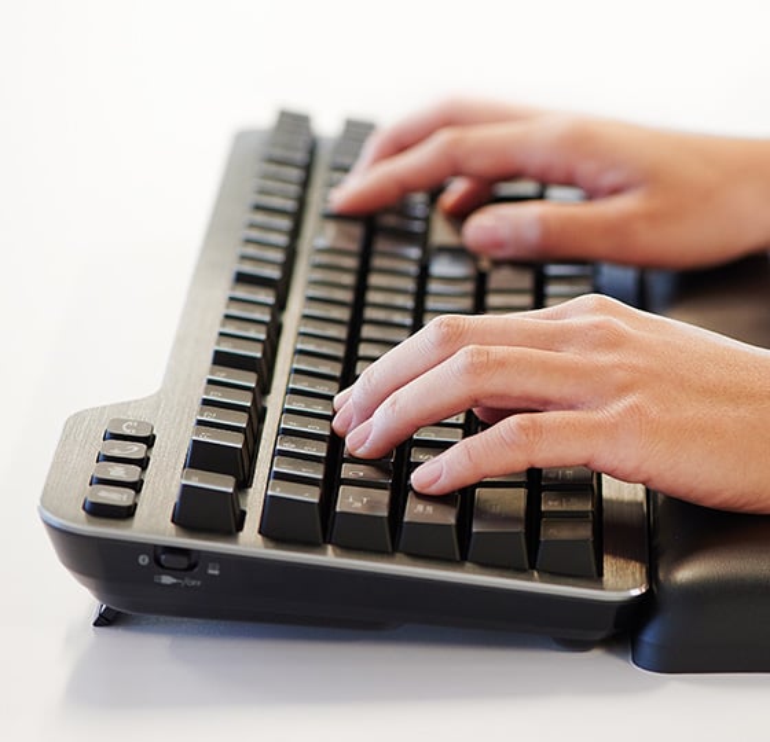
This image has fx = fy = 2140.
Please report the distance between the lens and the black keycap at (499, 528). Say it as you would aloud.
fifty-nine centimetres
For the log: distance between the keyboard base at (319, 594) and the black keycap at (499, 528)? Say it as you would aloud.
five centimetres
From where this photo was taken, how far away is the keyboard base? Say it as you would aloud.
fifty-nine centimetres
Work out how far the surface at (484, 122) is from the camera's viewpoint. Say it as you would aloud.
seventy-eight centimetres
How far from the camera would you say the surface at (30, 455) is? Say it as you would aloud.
sixty-seven centimetres
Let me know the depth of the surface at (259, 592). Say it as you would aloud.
fifty-nine centimetres
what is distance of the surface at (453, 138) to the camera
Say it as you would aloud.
seventy-six centimetres
